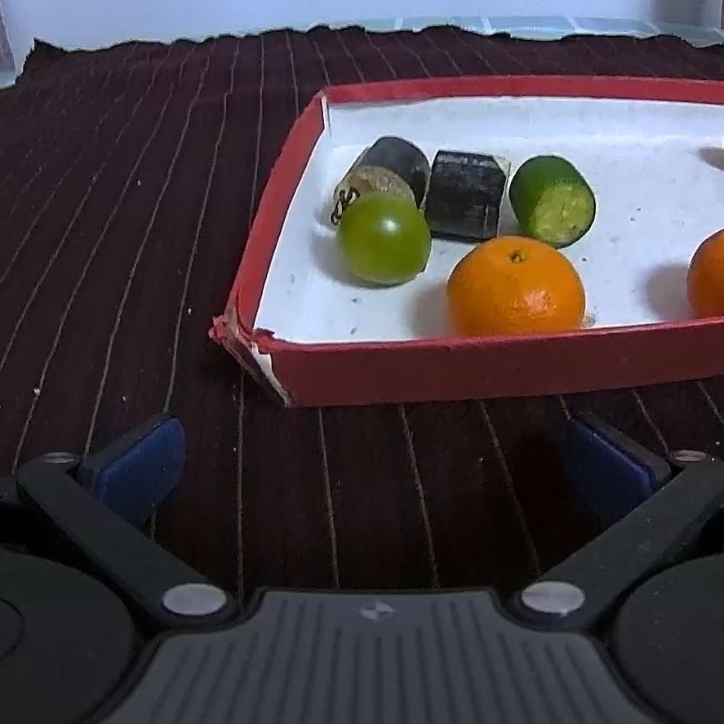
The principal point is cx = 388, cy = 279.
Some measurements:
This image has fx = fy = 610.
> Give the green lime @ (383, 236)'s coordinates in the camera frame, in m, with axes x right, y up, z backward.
(0.002, 0.013, -0.215)
